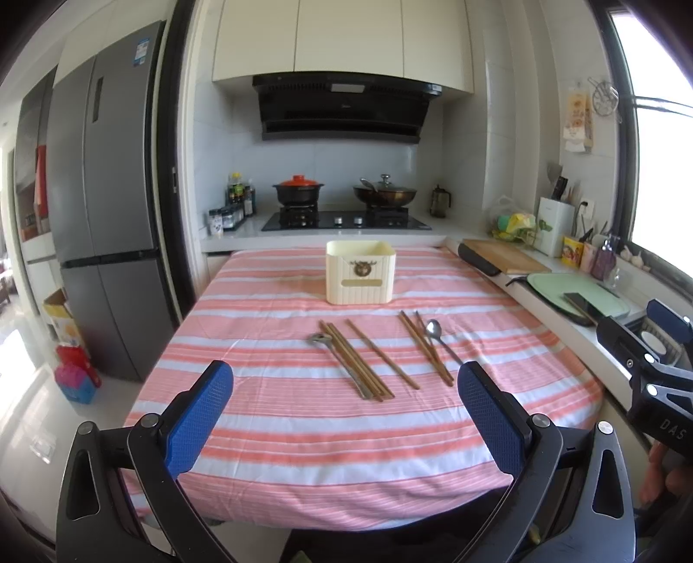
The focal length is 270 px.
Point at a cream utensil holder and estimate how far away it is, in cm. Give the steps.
Location: (359, 274)
Edges: (326, 273), (394, 272)
Span in pixels = √((394 - 326)² + (273 - 272)²) = 68 px
Real span ≈ 15.5 cm
Distance = focal length × real span / span in pixels = 270 × 15.5 / 68 = 61.5 cm
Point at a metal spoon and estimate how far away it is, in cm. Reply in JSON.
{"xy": [323, 339], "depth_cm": 51.2}
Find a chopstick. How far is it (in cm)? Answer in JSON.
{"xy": [374, 347], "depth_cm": 49.0}
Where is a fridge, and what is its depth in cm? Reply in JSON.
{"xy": [119, 292], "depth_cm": 93.2}
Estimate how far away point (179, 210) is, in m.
0.828
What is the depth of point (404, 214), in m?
1.245
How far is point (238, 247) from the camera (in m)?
0.987
